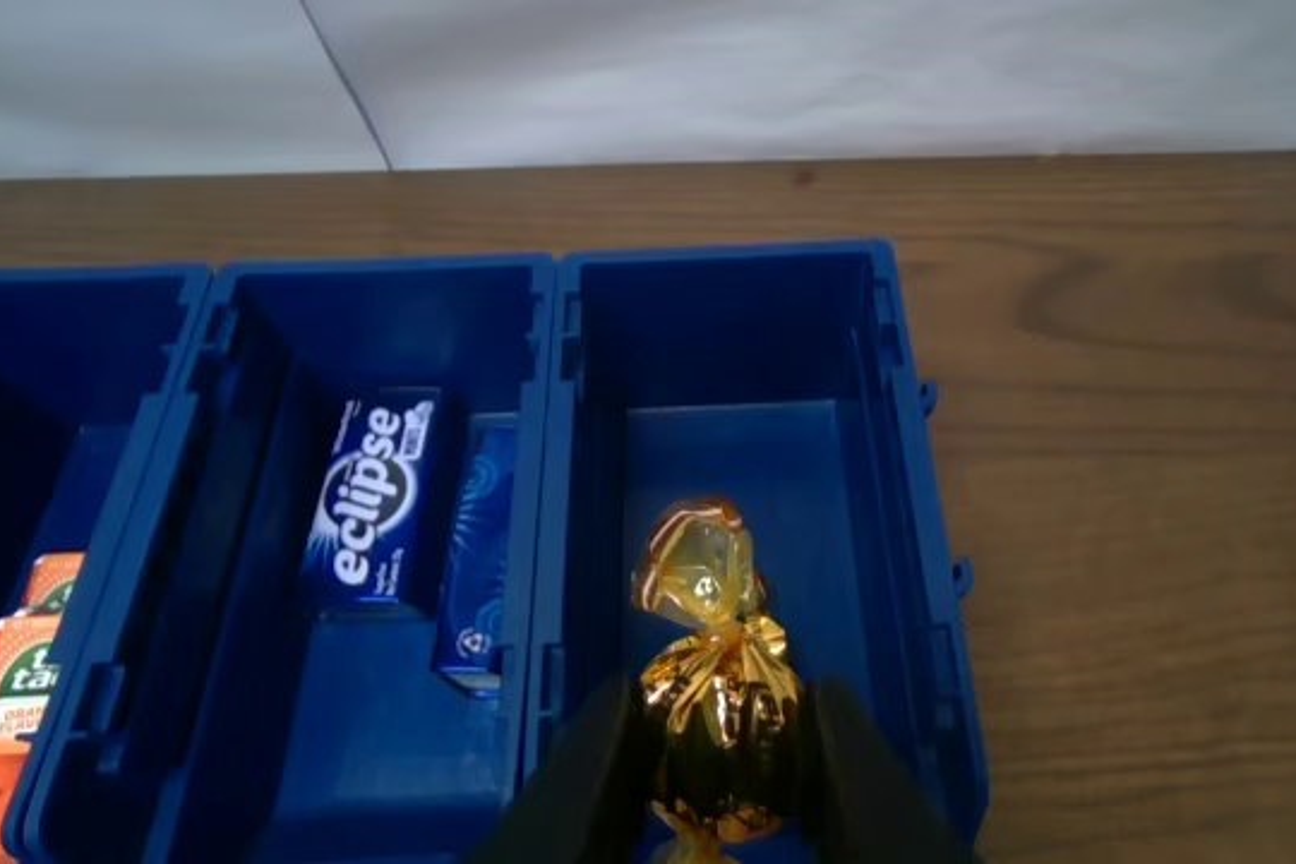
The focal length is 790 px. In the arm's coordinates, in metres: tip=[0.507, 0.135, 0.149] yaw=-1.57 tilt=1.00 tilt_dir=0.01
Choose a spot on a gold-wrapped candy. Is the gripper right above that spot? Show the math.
Gold-wrapped candy: pixel (714, 661)
Going straight down, the gripper lands at: (741, 680)
Offset right in the picture ≈ -0.004 m
Offset up in the picture ≈ 0.000 m
Picture right, in the arm's axes = (cos(yaw), sin(yaw)) = (cos(-1.57), sin(-1.57)) = (0.001, -1.000)
Picture up, in the arm's axes = (-sin(yaw), cos(yaw)) = (1.000, 0.001)
Move = offset right × picture right + offset up × picture up = -0.004 × (0.001, -1.000) + 0.000 × (1.000, 0.001) = (0.000, 0.004) m
Goal = tip + move = (0.507, 0.135) + (0.000, 0.004) = (0.507, 0.139) m
Distance to move = √(0.000² + 0.004²) = 0.004 m
Lined up (within 0.02 m)? 0.004 < 0.02, so yes
